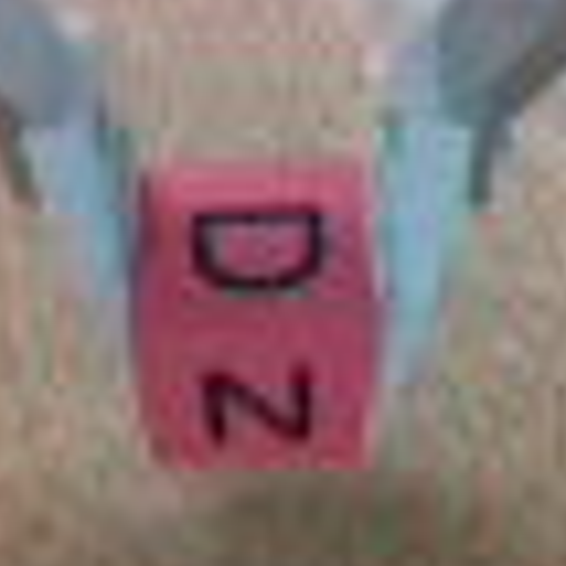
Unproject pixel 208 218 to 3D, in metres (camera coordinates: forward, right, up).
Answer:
(0.175, -0.012, 0.010)

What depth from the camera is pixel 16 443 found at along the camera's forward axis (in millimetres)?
233

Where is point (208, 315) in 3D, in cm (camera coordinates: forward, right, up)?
(16.7, -1.1, -0.5)

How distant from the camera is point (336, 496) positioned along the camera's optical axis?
22.6 centimetres

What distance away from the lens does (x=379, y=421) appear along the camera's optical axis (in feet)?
0.78

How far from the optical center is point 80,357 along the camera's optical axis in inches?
9.64

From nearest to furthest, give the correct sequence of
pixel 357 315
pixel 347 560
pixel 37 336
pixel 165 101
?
pixel 357 315 → pixel 347 560 → pixel 37 336 → pixel 165 101

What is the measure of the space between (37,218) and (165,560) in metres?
0.09

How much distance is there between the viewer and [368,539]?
221 mm

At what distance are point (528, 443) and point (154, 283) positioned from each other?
4.00 inches

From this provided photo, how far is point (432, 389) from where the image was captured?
241mm

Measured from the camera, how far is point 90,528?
8.73 inches

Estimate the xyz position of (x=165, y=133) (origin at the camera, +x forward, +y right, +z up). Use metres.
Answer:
(0.285, -0.029, 0.038)

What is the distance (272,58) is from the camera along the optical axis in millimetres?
304

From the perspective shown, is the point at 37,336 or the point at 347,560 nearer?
the point at 347,560

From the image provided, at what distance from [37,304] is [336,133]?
0.09 m

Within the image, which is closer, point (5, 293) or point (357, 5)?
point (5, 293)

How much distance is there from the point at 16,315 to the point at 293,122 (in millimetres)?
87

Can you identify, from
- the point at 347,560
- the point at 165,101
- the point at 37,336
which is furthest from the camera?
the point at 165,101

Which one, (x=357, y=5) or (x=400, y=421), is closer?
(x=400, y=421)

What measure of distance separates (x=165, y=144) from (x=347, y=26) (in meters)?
0.07

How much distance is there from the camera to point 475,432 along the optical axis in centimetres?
23.5
